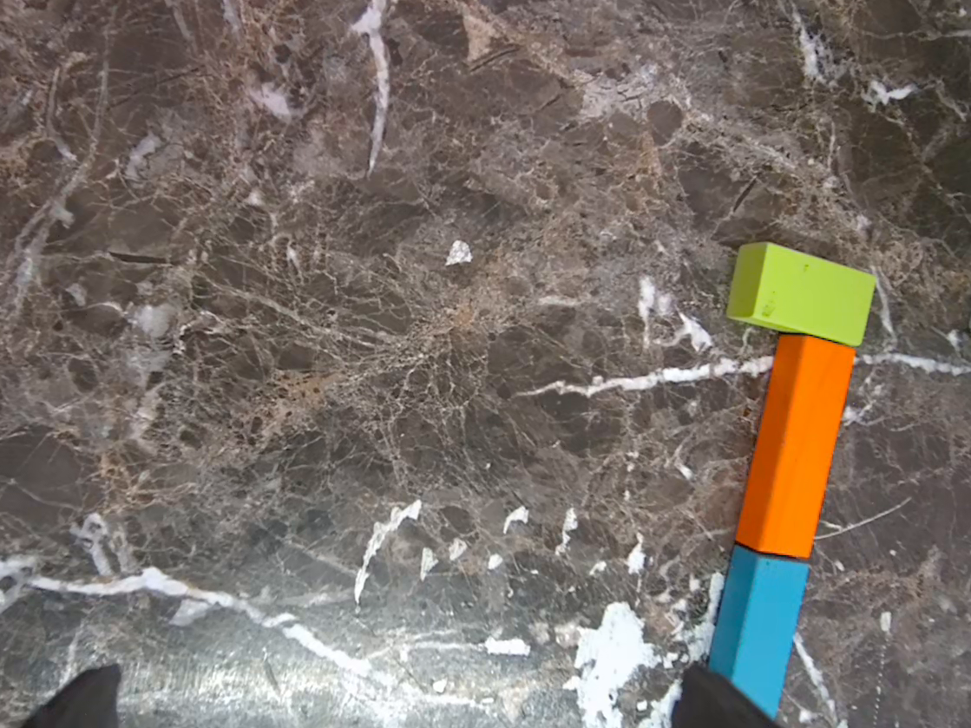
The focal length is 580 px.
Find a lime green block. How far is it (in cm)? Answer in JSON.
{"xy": [801, 293], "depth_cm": 24.6}
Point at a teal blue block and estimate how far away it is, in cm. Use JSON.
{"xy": [766, 582], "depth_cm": 25.5}
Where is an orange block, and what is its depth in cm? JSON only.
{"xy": [812, 362], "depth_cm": 25.0}
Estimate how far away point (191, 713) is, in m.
0.21
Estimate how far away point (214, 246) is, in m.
0.20
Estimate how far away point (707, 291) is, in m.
0.25
